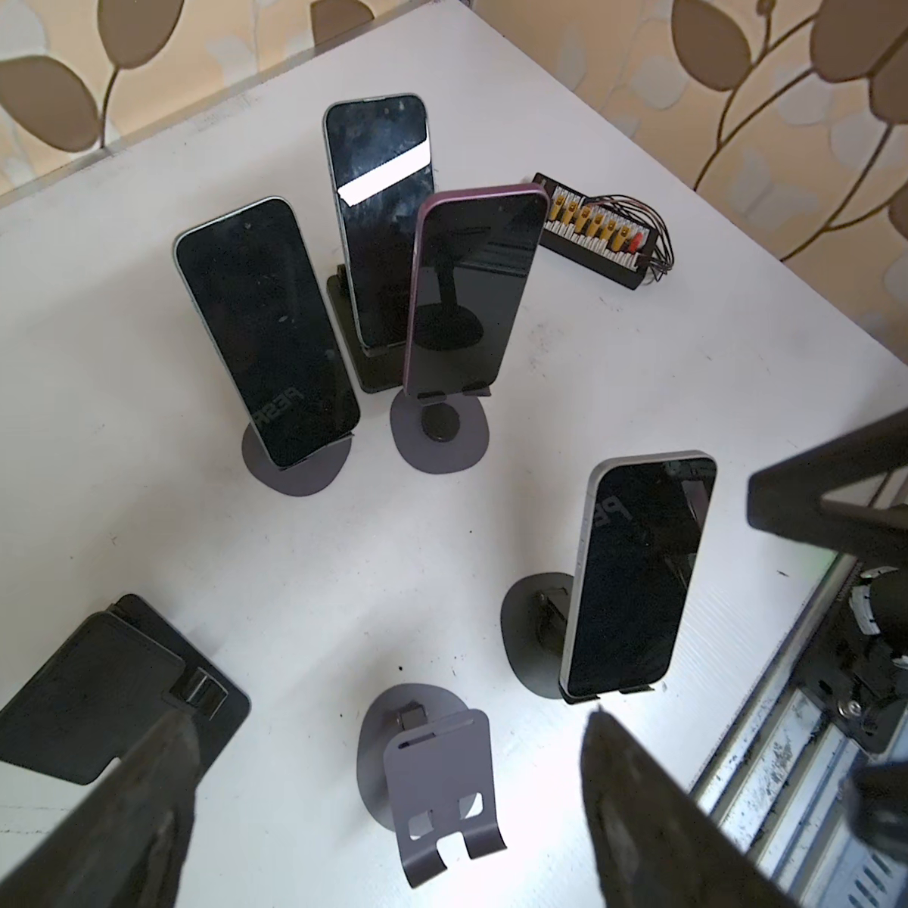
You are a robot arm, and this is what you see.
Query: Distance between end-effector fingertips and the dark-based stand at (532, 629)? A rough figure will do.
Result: 31 cm.
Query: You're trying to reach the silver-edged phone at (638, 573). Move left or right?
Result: That's right.
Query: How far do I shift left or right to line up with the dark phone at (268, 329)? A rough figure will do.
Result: Close to 7 cm left.
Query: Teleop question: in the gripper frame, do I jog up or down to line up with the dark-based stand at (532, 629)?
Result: Shift down.
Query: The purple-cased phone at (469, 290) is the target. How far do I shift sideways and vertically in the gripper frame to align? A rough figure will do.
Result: Shift 5 cm right and 3 cm up.
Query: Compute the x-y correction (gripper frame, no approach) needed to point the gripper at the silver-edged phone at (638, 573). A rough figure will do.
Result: It's 14 cm right and 10 cm down.
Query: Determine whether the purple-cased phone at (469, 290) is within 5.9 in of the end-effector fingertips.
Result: no
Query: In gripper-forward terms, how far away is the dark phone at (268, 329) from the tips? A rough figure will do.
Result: About 24 cm along the axis.
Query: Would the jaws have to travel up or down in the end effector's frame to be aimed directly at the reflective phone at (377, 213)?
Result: You'd move up.
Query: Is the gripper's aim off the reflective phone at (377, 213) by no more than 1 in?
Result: no
